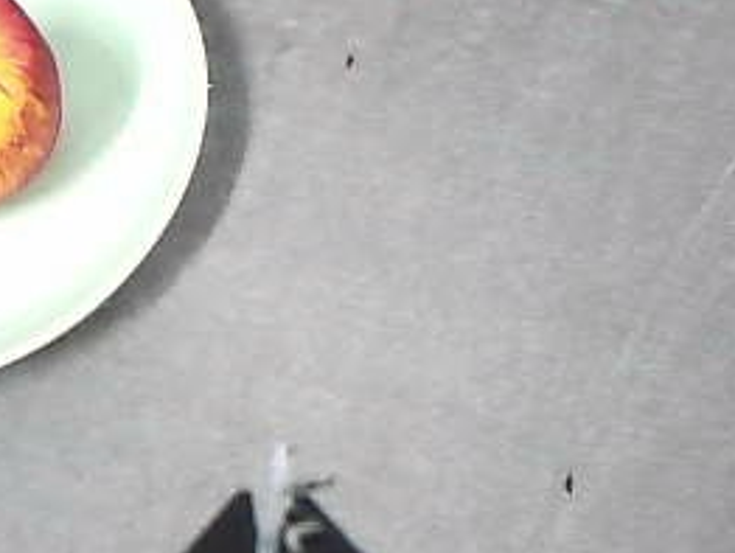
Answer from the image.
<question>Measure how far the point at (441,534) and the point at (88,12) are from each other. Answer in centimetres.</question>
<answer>About 23.0 centimetres.</answer>
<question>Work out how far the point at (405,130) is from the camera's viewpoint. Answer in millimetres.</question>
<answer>About 432 millimetres.</answer>
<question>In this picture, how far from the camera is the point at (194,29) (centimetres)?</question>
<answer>About 42.7 centimetres.</answer>
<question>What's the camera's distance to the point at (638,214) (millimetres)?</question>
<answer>About 413 millimetres.</answer>
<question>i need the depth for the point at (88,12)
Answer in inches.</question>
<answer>About 18.1 inches.</answer>
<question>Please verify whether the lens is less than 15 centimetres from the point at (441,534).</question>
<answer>No.</answer>
